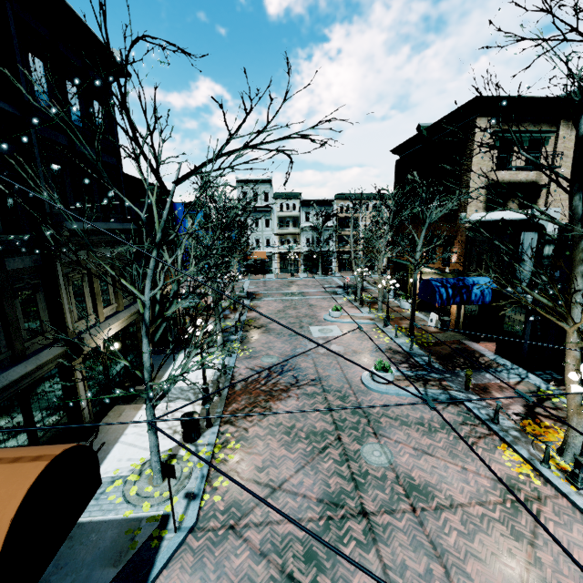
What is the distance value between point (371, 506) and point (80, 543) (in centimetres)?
715

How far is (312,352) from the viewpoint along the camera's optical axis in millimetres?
17391

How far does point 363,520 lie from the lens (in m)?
7.41

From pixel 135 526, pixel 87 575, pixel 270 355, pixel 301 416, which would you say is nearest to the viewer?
pixel 87 575

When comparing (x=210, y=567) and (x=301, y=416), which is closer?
(x=210, y=567)

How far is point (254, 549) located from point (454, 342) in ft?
52.1

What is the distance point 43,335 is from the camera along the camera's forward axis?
7387mm

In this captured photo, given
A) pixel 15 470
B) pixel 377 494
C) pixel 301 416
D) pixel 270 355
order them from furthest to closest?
pixel 270 355
pixel 301 416
pixel 377 494
pixel 15 470

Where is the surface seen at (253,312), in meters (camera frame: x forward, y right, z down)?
(25.64, -3.33, 1.88)

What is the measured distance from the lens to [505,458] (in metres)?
9.24

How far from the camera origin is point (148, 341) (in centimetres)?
761

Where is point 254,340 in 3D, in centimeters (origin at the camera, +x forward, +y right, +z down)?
(1941, -246, 324)

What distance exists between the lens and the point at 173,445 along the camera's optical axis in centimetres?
989

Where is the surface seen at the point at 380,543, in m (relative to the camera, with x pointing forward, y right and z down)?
(6.87, 2.09, 5.93)

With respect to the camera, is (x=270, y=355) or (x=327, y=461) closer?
(x=327, y=461)

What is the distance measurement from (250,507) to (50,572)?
437 cm

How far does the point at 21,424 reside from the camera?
26.5 ft

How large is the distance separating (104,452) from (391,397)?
1098 cm

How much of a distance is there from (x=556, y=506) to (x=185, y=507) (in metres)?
9.75

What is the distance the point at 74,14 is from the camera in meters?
9.39

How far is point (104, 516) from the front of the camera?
7.49 metres

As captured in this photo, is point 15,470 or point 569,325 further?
point 569,325

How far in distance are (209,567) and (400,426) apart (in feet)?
24.2
